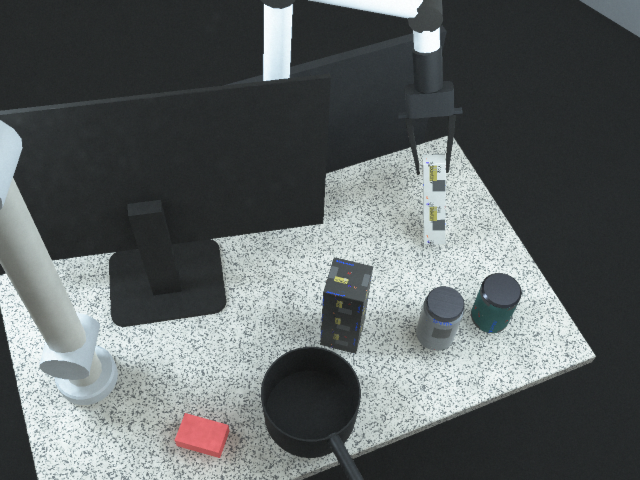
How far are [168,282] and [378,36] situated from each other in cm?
206.2

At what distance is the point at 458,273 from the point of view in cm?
156.7

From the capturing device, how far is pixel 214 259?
1559mm

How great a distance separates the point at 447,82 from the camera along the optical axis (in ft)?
4.552

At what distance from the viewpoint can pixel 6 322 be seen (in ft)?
4.867

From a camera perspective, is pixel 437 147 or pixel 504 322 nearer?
pixel 504 322

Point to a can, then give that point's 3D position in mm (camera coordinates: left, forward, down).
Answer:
(495, 302), at (-316, 1408, 113)

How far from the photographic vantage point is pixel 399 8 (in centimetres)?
124.1

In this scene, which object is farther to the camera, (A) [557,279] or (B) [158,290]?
(A) [557,279]

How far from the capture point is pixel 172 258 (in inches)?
55.68

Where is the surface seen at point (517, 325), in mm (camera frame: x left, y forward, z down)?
(-381, 1507, 165)

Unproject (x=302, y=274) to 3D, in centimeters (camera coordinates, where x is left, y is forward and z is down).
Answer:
(3.5, 155.7, 6.9)

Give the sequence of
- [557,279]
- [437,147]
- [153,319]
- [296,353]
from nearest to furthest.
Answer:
[296,353] < [153,319] < [437,147] < [557,279]

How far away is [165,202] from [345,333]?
39.4cm

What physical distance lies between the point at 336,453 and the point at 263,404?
0.147 metres

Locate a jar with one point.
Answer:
[440,318]

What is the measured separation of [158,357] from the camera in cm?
145.2

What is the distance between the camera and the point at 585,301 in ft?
8.480

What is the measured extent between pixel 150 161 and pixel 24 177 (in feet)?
0.630
